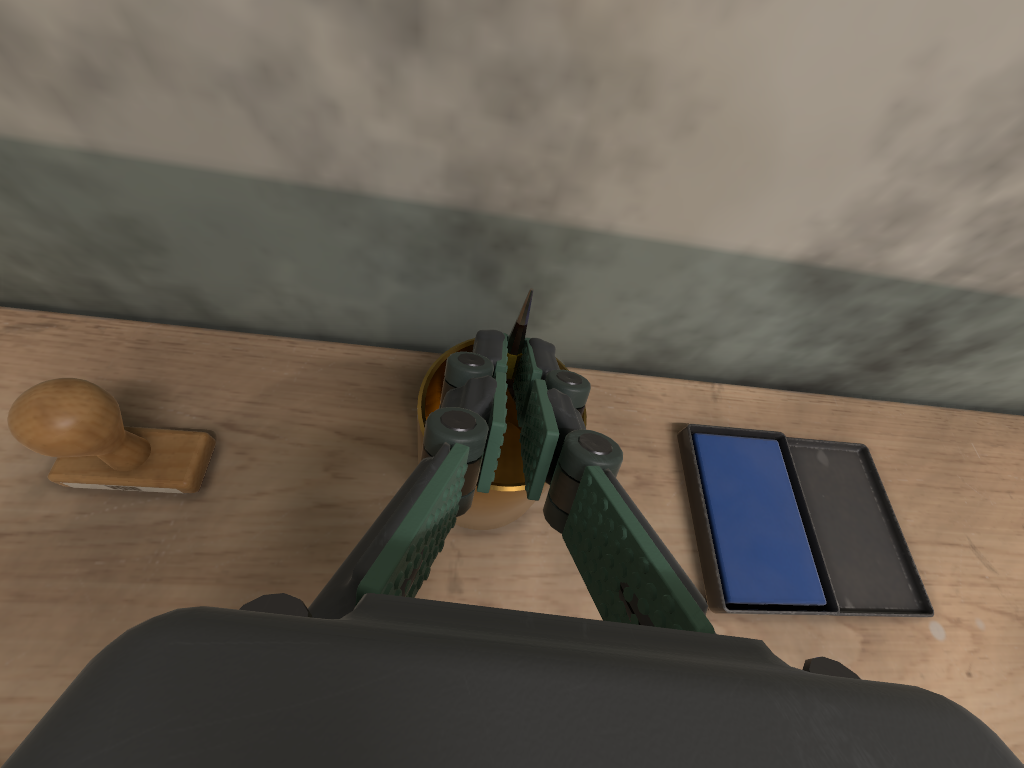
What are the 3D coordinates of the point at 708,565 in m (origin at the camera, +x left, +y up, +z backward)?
(-0.112, -0.103, -0.249)

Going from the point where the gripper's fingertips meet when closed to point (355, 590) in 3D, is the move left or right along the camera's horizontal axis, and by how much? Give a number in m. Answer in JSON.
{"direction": "left", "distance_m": 0.024}

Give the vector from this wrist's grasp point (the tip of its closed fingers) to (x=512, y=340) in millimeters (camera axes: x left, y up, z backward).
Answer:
(0, 16, -6)

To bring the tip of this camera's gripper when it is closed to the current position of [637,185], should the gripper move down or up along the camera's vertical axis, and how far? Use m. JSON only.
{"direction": "up", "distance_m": 0.083}

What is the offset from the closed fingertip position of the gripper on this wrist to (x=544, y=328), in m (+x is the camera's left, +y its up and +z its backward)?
(-0.021, 0.034, -0.105)

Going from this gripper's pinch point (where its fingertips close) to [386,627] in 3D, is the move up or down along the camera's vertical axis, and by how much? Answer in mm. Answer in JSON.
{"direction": "down", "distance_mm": 26}

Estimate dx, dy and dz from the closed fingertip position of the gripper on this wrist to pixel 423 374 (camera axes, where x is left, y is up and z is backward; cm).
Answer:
(5.8, 0.5, -11.5)

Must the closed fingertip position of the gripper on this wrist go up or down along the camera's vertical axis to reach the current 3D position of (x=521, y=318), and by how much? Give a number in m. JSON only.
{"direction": "up", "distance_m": 0.024}

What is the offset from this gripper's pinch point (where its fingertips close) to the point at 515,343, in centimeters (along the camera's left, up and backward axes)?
(-0.2, 1.5, -0.6)

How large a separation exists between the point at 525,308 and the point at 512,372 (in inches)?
1.33

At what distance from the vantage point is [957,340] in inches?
11.10

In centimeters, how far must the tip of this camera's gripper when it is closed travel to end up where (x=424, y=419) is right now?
4.0

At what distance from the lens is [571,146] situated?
0.561ft

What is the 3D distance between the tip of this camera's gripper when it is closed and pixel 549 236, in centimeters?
8.2

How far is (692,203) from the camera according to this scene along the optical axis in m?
0.193

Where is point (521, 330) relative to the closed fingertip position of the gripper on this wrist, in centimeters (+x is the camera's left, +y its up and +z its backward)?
(-0.4, 2.0, -0.1)

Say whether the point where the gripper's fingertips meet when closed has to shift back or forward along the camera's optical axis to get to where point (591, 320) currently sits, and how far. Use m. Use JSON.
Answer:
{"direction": "forward", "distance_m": 0.097}

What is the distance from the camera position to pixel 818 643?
0.249 meters
